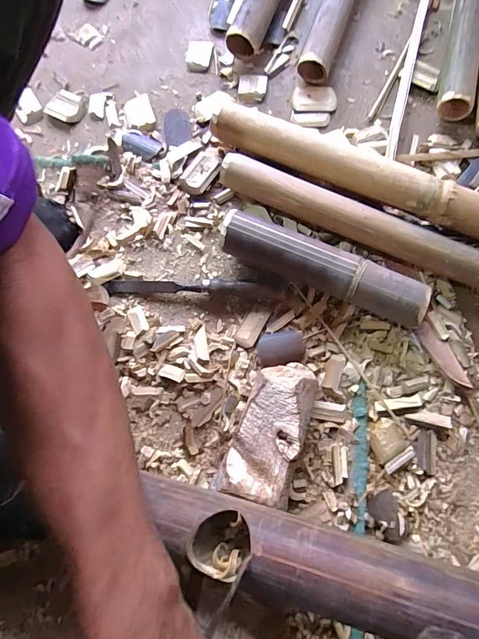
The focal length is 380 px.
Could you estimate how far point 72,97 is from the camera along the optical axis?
1.929ft

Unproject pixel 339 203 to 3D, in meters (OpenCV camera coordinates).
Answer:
(0.129, -0.150, 0.448)

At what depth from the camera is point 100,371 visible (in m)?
0.275

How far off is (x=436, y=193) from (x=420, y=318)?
0.155 meters

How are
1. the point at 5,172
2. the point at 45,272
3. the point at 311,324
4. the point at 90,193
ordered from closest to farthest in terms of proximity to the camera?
the point at 5,172 → the point at 45,272 → the point at 311,324 → the point at 90,193

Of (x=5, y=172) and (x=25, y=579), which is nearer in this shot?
(x=5, y=172)

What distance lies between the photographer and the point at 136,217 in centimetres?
54.2

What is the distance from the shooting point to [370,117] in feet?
1.698

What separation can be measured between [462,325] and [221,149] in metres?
0.416

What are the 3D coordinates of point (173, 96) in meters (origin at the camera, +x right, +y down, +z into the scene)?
(-0.099, -0.353, 0.566)

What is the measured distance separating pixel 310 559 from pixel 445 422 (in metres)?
0.217

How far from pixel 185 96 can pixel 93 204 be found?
0.219 meters

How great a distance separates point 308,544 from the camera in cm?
36.0

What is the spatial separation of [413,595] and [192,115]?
62.8 cm

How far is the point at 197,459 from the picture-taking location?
49.0 cm

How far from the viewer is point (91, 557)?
0.245m

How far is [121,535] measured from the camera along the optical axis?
0.835 ft

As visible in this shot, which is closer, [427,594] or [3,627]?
[427,594]

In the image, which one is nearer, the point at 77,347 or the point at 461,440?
the point at 77,347

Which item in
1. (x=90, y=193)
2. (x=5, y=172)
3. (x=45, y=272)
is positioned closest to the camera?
(x=5, y=172)

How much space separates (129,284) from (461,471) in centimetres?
47.3

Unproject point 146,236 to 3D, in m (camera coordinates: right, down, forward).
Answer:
(-0.124, -0.121, 0.536)

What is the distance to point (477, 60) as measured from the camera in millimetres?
438
